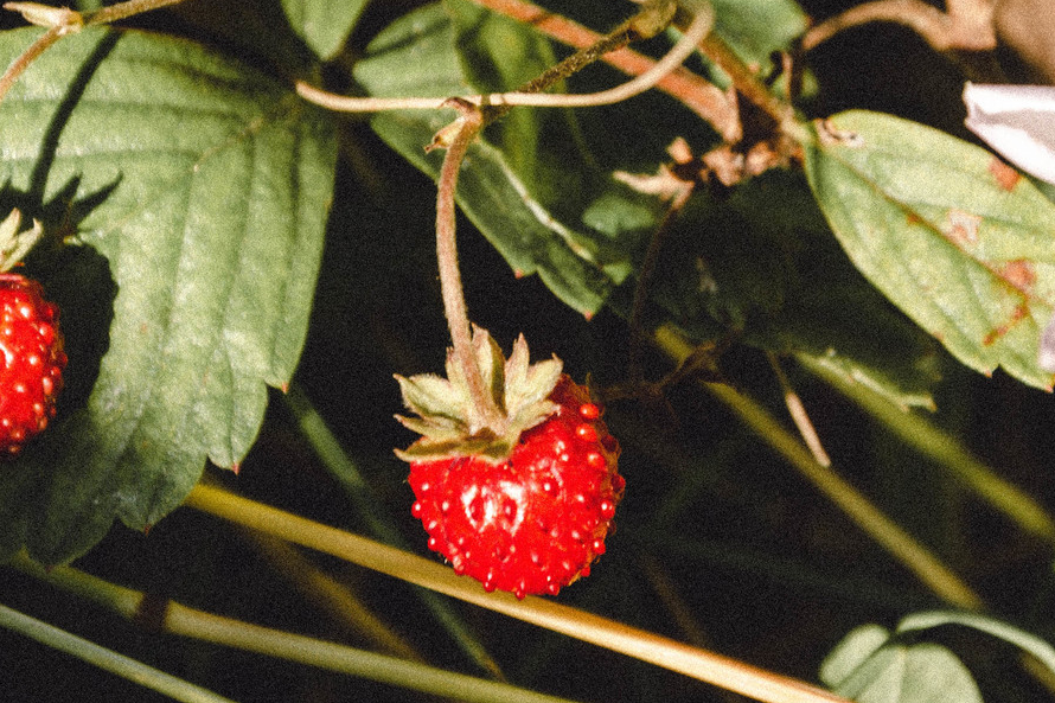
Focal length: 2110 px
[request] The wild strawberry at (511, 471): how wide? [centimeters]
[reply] 1.3
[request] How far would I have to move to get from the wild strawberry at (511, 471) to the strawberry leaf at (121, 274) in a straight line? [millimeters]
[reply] 33
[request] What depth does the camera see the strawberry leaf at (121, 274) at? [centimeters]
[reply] 14.6
